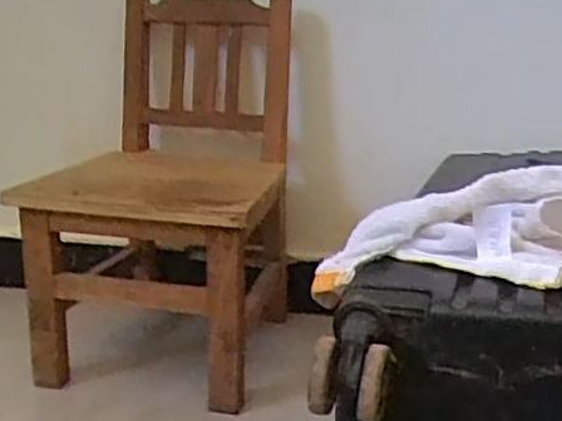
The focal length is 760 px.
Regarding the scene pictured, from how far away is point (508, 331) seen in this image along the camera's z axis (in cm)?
51.9

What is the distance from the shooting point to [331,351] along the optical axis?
20.56 inches

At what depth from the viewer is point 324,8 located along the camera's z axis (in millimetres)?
1024

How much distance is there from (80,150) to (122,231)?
15.82 inches

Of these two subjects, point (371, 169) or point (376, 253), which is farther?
point (371, 169)

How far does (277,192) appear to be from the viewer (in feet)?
3.661

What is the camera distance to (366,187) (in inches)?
51.32

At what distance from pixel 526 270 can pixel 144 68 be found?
2.596ft

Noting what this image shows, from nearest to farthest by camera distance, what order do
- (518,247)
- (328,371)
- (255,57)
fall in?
(328,371) → (518,247) → (255,57)

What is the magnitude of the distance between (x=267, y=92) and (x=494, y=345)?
760 mm

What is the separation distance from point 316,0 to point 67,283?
1.593 feet

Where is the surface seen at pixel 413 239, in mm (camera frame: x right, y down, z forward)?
(109, 24, 625)

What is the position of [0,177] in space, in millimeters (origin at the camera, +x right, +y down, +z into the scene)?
(-481, -57, 1339)

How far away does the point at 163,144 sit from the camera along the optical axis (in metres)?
1.228

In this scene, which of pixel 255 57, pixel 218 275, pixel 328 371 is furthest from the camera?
pixel 255 57

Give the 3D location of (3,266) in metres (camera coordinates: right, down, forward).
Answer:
(-0.501, 0.101, 1.411)

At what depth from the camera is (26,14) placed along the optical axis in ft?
3.938

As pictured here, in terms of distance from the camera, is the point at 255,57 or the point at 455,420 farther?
the point at 255,57

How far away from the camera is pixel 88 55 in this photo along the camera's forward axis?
1211 mm

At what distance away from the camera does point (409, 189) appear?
1.239 metres

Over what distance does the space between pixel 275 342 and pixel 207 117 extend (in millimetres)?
355

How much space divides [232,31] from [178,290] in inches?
16.32

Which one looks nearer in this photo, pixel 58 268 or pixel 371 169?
pixel 58 268
